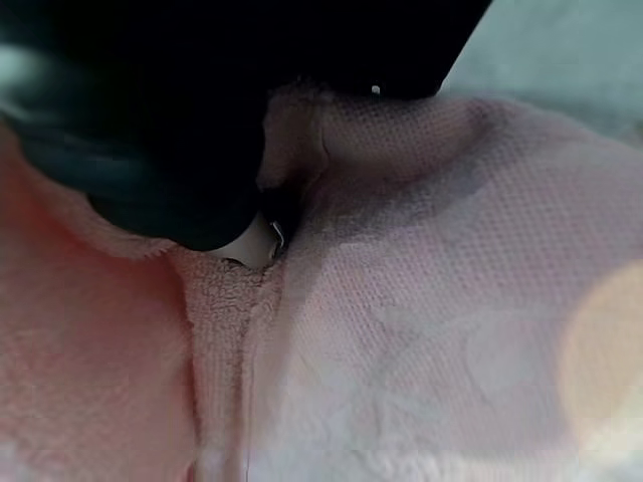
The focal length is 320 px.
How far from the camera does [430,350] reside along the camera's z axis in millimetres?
108

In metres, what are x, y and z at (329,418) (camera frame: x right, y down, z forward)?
(0.009, 0.064, 0.126)

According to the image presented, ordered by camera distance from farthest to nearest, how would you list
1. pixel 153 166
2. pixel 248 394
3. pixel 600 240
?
pixel 248 394 > pixel 600 240 > pixel 153 166

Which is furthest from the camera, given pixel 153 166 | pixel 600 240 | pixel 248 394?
pixel 248 394

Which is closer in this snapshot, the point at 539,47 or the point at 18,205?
the point at 18,205

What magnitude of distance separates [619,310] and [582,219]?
31 mm

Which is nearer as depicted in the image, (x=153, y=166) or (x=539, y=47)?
(x=153, y=166)

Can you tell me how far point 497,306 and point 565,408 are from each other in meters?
0.05

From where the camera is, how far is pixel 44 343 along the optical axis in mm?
96

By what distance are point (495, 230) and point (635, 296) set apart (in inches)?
1.82

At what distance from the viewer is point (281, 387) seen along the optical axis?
120mm

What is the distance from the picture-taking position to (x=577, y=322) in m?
0.10

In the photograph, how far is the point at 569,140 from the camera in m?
0.10

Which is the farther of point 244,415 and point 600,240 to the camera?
point 244,415

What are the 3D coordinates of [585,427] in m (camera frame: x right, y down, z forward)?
(0.098, 0.060, 0.110)

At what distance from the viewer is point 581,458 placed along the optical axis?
11.4cm

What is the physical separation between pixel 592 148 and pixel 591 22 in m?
0.10

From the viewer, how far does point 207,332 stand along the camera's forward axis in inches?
4.28

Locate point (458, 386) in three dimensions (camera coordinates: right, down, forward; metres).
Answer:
(0.054, 0.046, 0.112)

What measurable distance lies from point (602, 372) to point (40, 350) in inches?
6.97

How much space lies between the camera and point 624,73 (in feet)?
0.47

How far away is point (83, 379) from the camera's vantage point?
0.10 meters

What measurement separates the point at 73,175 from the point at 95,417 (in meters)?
0.08
